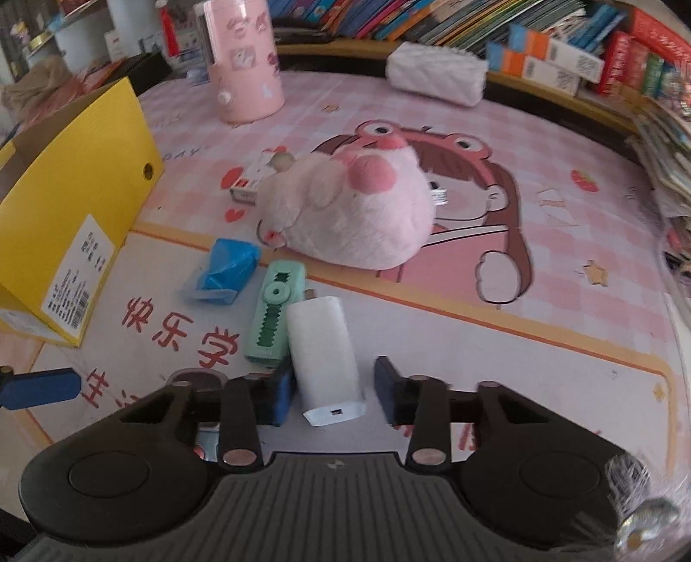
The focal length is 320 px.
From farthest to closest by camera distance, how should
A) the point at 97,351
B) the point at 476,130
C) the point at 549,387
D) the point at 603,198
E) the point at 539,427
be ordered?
the point at 476,130 → the point at 603,198 → the point at 97,351 → the point at 549,387 → the point at 539,427

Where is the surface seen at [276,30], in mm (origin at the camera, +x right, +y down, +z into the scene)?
(-98, -444, 423)

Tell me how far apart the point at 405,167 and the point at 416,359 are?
10.3 centimetres

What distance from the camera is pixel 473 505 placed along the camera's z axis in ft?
0.129

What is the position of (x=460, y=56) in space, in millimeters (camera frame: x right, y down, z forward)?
(165, -298, 314)

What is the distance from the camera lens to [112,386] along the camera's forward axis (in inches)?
6.67

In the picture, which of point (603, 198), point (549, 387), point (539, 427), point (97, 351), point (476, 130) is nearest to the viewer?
point (539, 427)

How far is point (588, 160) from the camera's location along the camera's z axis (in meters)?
0.281

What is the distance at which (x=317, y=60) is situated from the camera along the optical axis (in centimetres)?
43.8

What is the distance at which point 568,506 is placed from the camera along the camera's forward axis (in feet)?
0.108

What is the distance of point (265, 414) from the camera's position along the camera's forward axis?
0.332 ft

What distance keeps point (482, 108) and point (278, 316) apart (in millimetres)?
372

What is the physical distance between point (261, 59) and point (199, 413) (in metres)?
0.349

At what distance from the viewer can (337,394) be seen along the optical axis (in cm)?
12.0

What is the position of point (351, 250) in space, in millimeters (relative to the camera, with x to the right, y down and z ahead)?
(10, -19, 171)

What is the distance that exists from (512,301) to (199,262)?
0.718 ft

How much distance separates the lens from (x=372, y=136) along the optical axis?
0.299m

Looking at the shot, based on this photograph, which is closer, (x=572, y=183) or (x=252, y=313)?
(x=252, y=313)

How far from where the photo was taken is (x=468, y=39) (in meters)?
0.354

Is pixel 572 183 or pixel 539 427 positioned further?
pixel 572 183

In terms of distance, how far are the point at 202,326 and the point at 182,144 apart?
256 millimetres

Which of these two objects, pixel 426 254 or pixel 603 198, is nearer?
pixel 426 254

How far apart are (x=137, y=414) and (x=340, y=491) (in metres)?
0.055
